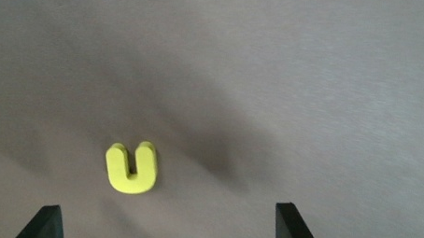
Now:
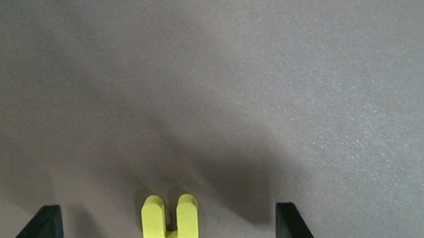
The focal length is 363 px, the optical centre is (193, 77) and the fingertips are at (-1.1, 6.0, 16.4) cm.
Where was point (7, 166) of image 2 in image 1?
out of view
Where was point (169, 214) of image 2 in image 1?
[131, 158]
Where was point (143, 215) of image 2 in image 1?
[107, 157]
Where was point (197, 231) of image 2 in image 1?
[154, 172]
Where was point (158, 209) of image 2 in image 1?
[120, 153]
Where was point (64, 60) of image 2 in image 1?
[56, 31]
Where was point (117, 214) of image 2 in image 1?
[87, 157]
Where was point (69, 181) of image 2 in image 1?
[50, 131]
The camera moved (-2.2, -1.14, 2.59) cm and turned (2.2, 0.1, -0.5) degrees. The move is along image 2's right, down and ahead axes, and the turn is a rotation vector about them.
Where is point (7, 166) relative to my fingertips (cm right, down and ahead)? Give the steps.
In image 1: out of view, so can't triangulate
Depth ≈ 16.0 cm
Right of the camera = (x - centre x) · depth / focal length = (7 - 193) · 16.0 / 363 = -8.2 cm
Down from the camera = (y - centre y) · depth / focal length = (166 - 77) · 16.0 / 363 = 3.9 cm
From the fingertips = (right, down, depth) - fingertips = (-8.2, 3.9, 16.0) - (-1.1, 6.0, 16.4) = (-7.1, -2.1, -0.4) cm
Between the fingers? no
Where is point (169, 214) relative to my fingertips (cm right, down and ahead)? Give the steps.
In image 1: (131, 158)
Lens distortion: small
With the camera's turn undone = (131, 158) rotated by (-2.2, -0.1, 0.5) degrees = (129, 172)
Disparity in y = 172 - 214 = -42 px
Pixels from centre = 172 - 77 = 95 px
Depth = (focal length · move down - pixels from centre · move ahead) / disparity = (363 · (-1.14) - 95 · 2.59) / (-42) = (-413.82 - 246.05) / (-42) = -659.87 / (-42) = 15.7 cm
Right of the camera = (x - centre x) · depth / focal length = (169 - 193) · 15.7 / 363 = -1.0 cm
Down from the camera = (y - centre y) · depth / focal length = (214 - 77) · 15.7 / 363 = 5.9 cm
From the fingertips = (right, down, depth) - fingertips = (-1.0, 5.9, 15.7) - (-1.1, 6.0, 16.4) = (0.1, -0.1, -0.7) cm
Between the fingers? yes
